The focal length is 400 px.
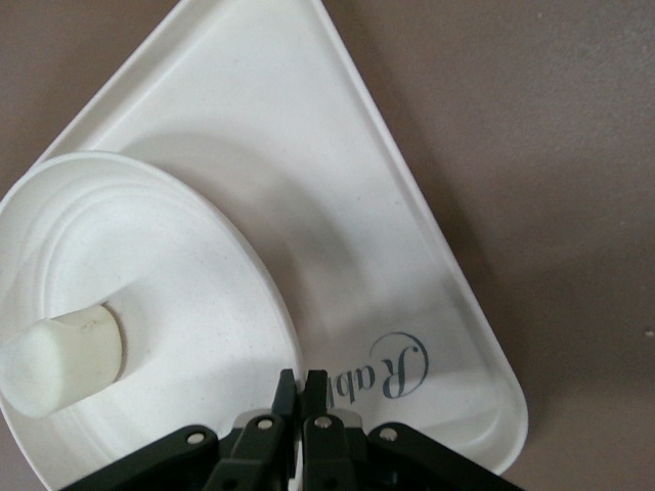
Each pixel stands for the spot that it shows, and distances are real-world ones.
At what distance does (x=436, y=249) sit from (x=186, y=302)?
0.358 feet

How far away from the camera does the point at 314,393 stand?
0.454 feet

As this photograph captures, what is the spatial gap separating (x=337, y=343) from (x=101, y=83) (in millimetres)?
175

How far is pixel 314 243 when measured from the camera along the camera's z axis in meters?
0.169

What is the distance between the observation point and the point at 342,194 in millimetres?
159

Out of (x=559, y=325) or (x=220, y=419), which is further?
(x=220, y=419)

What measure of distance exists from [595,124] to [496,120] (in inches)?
1.13

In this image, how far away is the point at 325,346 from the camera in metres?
0.178

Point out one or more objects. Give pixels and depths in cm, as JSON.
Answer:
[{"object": "plate", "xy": [185, 277], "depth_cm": 17.2}, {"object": "bun", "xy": [61, 353], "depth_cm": 16.6}]

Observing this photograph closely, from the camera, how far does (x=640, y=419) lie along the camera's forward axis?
0.136m

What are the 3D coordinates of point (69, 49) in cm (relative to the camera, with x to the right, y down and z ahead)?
(-13.5, -10.2, 20.3)

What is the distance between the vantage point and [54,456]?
19.6 centimetres

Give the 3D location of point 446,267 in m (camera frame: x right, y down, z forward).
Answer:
(0.044, 0.008, 0.149)

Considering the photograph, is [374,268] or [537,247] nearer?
[537,247]

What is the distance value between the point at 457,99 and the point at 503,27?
0.025 metres

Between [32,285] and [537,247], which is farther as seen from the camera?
[32,285]

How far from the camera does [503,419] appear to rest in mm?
152

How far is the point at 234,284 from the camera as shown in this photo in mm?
164
